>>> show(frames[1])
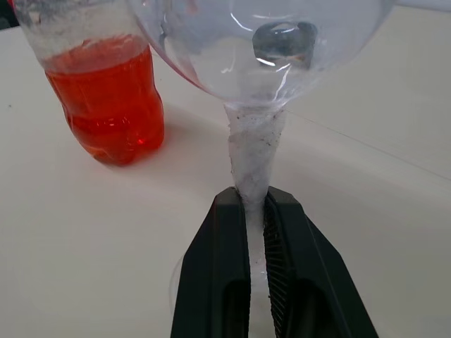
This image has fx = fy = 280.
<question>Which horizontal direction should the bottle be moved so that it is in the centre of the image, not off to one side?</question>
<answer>Right</answer>
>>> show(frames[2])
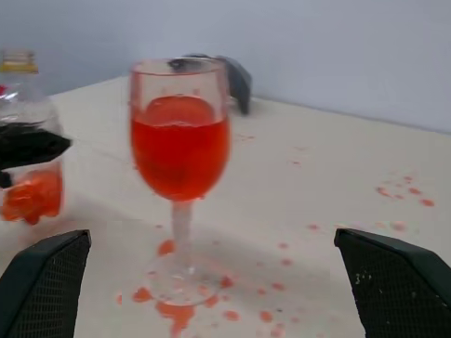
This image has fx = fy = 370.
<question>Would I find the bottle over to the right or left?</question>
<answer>Left</answer>
